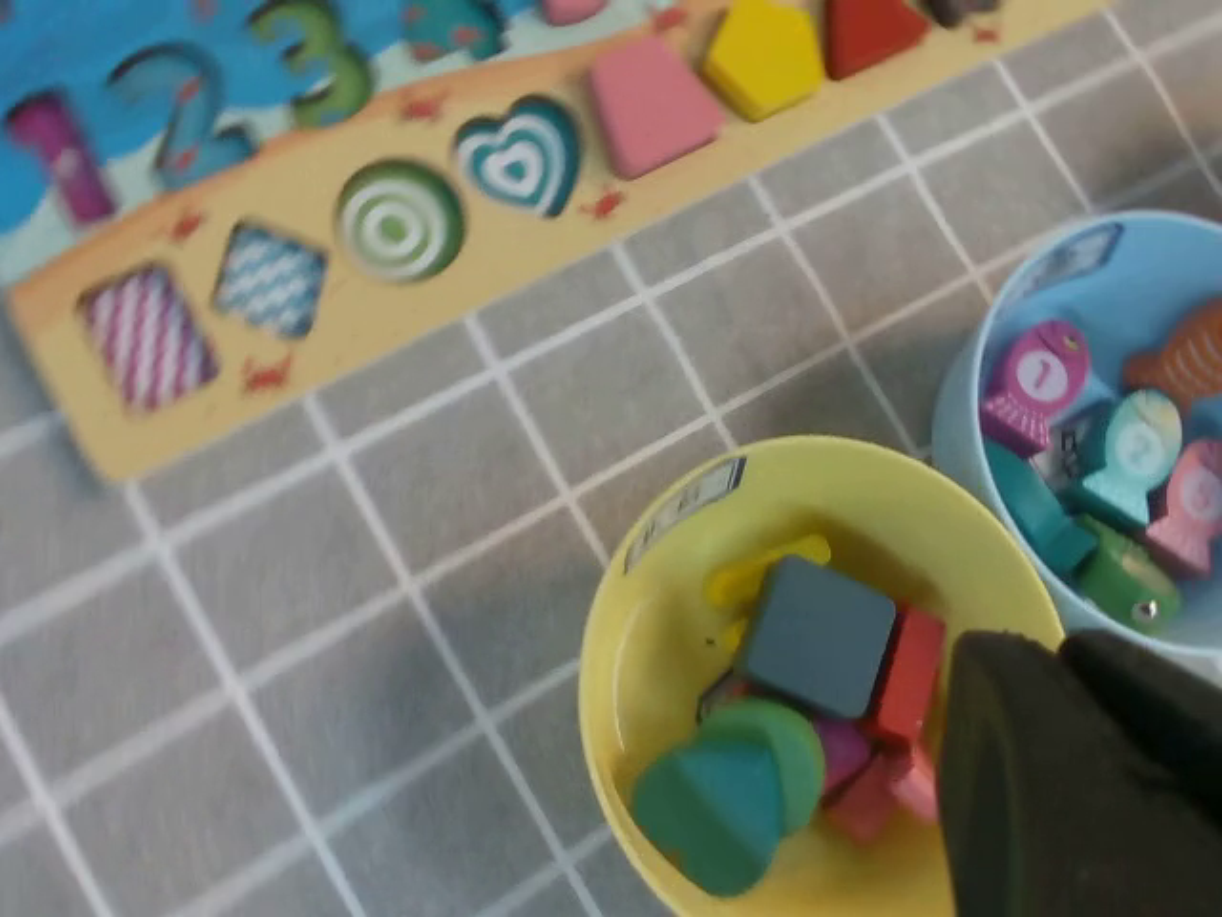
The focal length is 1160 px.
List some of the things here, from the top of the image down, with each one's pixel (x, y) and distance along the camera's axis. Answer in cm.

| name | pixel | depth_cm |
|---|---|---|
| yellow number piece | [321, 41] | 31.8 |
| pink trapezoid block | [652, 109] | 32.5 |
| teal heart block | [529, 157] | 32.3 |
| wooden puzzle board | [293, 186] | 30.7 |
| blue bowl | [1125, 281] | 33.2 |
| pink fish toy | [1045, 371] | 32.8 |
| teal fish toy | [1135, 449] | 32.7 |
| teal fish toy | [1037, 514] | 31.3 |
| yellow bowl | [894, 524] | 29.3 |
| yellow number piece | [732, 585] | 29.8 |
| red block | [904, 692] | 28.1 |
| green round block | [793, 742] | 27.5 |
| red block | [911, 770] | 27.8 |
| red block | [867, 803] | 29.1 |
| green round block | [713, 809] | 26.9 |

